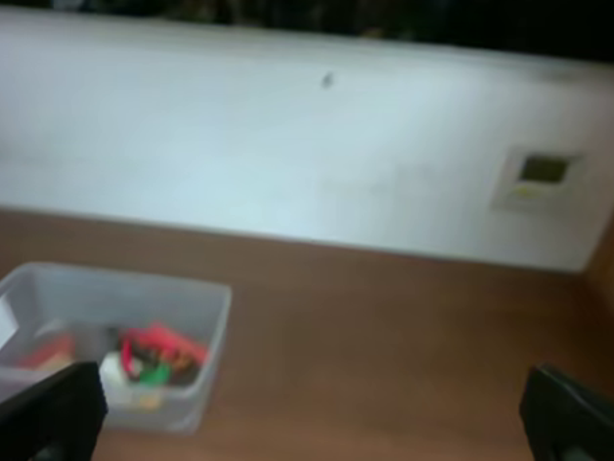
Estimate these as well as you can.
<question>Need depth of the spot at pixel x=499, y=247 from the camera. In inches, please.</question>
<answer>35.3 inches.</answer>
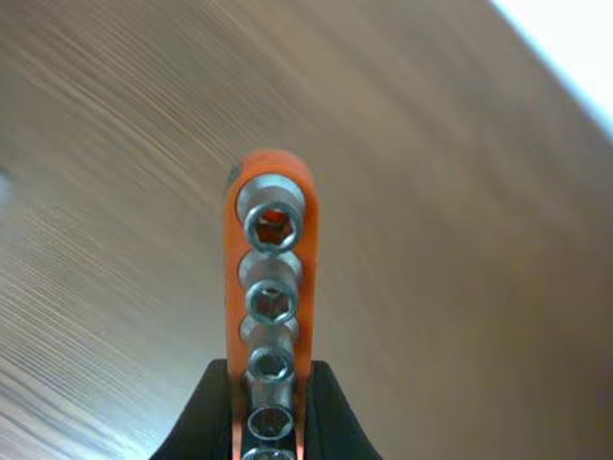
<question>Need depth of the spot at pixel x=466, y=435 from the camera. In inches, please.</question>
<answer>13.5 inches.</answer>
